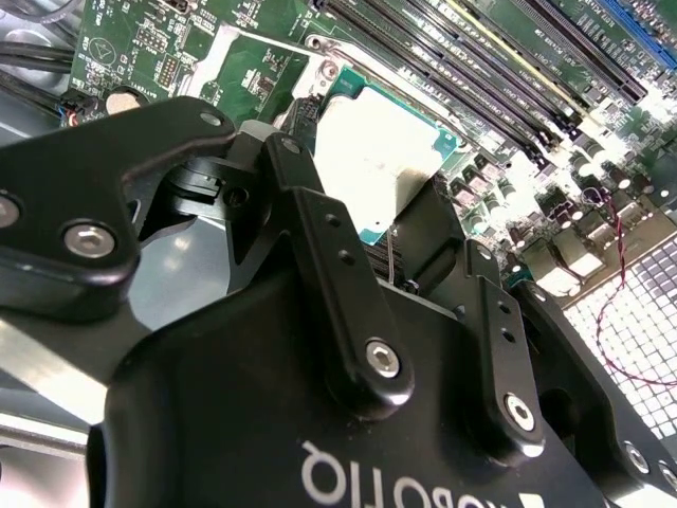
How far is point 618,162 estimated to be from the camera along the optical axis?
0.785 feet

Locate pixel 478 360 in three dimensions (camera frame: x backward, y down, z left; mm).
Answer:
(-86, 22, -29)

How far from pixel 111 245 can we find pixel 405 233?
0.11 meters

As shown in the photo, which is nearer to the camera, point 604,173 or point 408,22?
point 408,22

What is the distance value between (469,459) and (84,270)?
0.07m

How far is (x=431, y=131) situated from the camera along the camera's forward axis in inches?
5.64

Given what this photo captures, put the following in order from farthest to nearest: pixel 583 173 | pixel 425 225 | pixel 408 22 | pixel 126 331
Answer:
pixel 583 173, pixel 408 22, pixel 425 225, pixel 126 331

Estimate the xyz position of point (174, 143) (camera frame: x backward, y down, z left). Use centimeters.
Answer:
(-9.2, -2.4, 3.6)

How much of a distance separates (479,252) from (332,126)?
2.46 inches

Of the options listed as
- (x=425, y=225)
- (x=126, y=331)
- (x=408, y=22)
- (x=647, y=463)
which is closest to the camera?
(x=126, y=331)

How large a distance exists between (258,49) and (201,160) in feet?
0.40

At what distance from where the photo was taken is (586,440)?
3.78 inches

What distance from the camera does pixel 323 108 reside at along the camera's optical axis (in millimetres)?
139

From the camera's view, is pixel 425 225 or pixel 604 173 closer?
pixel 425 225

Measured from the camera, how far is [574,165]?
23.9cm

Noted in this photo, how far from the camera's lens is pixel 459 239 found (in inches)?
5.28

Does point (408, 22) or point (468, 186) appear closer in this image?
point (408, 22)

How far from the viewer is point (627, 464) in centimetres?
8.6

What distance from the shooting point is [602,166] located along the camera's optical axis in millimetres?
242

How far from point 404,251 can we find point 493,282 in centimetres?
4.1

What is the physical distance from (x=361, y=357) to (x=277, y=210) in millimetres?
46

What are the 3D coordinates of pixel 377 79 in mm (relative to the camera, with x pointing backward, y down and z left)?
(-209, -86, -20)

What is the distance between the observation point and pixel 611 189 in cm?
24.7
